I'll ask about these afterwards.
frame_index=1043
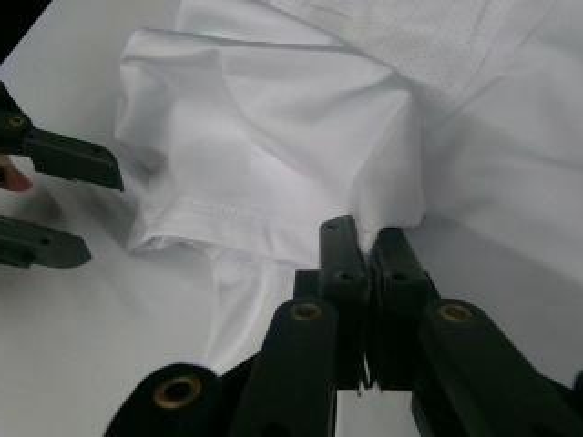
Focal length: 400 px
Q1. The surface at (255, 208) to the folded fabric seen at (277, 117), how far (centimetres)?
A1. About 3.6cm

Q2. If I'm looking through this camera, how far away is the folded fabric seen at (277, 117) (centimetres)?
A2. About 14.5cm

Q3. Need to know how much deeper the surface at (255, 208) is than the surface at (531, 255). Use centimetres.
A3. About 4.4cm

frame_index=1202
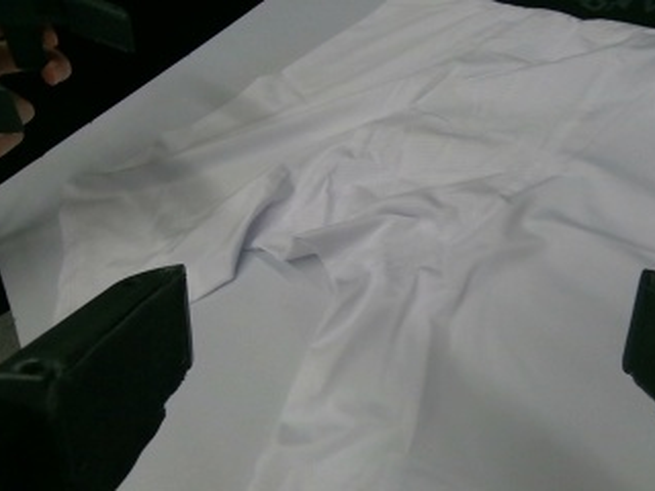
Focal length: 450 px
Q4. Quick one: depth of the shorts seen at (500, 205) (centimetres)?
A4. About 22.9cm

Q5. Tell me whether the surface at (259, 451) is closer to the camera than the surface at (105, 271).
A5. Yes

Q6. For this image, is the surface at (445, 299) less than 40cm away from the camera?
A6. Yes

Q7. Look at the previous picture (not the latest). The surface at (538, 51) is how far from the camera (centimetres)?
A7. About 13.3cm

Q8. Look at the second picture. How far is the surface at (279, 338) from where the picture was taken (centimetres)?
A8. About 23.6cm

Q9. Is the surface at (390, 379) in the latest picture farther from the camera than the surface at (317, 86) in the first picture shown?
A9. Yes

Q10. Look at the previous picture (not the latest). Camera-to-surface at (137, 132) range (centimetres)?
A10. About 19.5cm

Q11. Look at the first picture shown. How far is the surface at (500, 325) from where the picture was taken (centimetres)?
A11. About 11.1cm

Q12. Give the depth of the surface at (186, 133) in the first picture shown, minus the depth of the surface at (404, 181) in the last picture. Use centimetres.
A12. -8.1cm

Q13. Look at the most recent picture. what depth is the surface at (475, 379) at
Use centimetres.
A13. About 18.4cm

